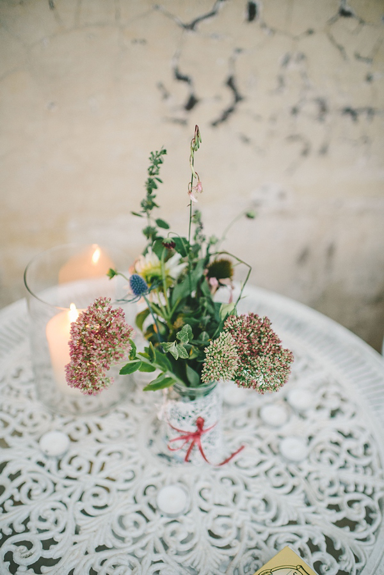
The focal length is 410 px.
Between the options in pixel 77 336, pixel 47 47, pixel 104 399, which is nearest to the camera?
pixel 77 336

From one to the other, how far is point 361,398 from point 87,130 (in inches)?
36.9

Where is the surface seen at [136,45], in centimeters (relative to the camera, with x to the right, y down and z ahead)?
(-14, -60, 101)

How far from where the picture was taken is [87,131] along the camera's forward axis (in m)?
1.10

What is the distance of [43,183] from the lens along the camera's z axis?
116 centimetres

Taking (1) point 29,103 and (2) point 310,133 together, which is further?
(2) point 310,133

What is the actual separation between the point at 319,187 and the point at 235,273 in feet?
1.30

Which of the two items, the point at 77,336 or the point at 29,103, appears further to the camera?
the point at 29,103

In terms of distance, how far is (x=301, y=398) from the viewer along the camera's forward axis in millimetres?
841

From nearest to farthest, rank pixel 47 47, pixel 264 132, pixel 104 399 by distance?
pixel 104 399 < pixel 47 47 < pixel 264 132

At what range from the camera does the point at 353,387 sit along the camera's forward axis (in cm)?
88

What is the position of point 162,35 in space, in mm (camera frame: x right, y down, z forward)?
(-71, -618, 1009)

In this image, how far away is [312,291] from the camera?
1543mm

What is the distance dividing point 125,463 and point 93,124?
2.77ft

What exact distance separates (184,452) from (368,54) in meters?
1.10

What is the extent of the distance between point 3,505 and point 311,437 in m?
0.54

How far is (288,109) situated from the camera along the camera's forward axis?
116 centimetres

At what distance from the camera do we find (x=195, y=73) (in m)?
1.07

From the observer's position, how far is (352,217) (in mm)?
1390

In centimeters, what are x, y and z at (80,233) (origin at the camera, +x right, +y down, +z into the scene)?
(-34, -17, 127)

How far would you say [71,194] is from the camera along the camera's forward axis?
120 centimetres

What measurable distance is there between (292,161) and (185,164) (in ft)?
1.10

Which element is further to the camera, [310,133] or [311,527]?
[310,133]
